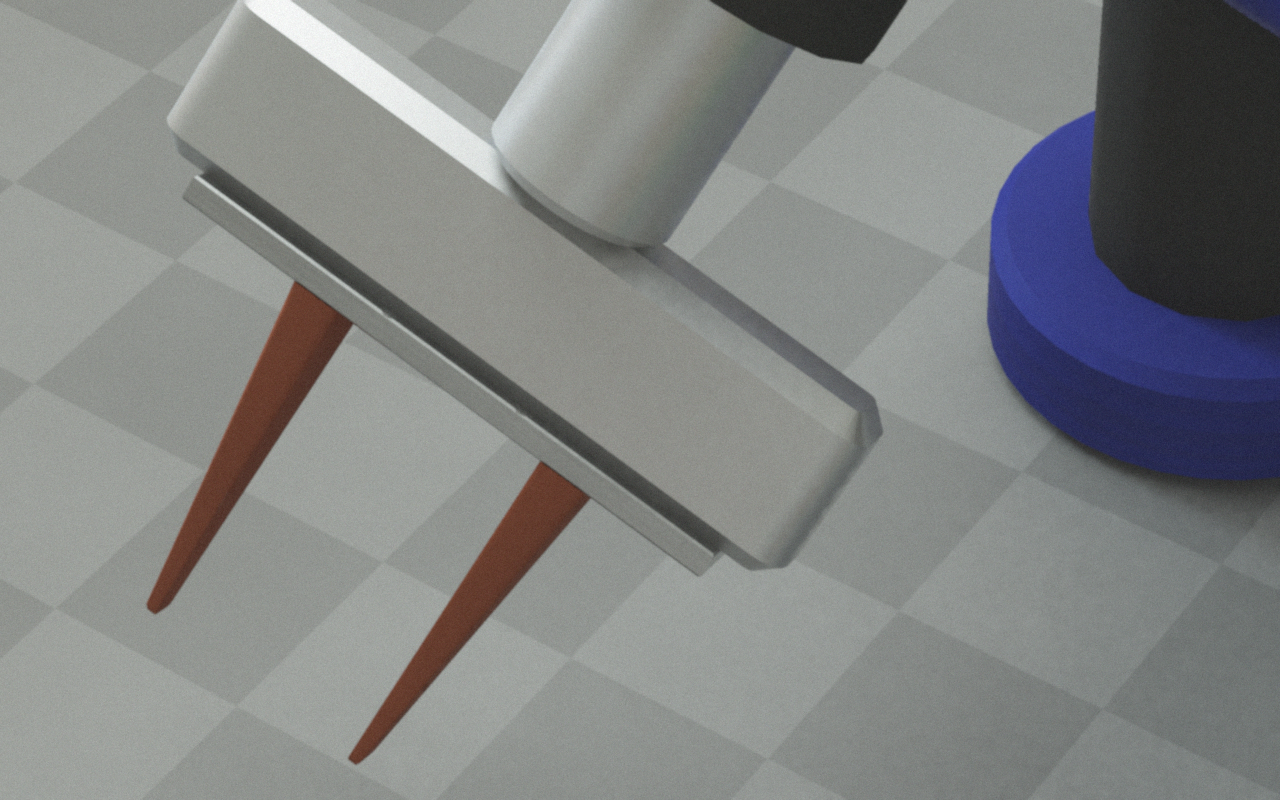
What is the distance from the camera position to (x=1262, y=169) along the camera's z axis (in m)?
0.982

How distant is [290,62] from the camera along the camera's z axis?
2.716ft

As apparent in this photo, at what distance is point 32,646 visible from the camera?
3.266ft

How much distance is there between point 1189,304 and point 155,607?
0.289m

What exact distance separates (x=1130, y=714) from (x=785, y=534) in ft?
0.594

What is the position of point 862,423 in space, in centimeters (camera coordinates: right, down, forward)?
(4.4, 0.5, 81.5)

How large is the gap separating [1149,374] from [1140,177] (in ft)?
0.160

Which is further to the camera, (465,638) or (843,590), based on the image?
(843,590)

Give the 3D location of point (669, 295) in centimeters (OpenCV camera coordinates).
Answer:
(0.6, -2.1, 81.8)

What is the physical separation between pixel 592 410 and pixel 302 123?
3.27 inches

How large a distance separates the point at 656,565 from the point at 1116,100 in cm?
16.0

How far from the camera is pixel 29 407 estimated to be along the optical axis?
1056 mm

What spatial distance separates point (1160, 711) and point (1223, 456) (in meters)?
0.077

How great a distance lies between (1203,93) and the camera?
96.9 centimetres

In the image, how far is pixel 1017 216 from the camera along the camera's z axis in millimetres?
1047

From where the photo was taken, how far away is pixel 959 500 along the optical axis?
1024 millimetres

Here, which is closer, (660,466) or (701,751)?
(660,466)

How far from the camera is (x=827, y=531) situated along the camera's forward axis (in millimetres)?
1017

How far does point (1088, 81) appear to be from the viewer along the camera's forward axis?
3.740ft

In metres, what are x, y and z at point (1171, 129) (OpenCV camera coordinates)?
(0.128, -0.065, 0.983)
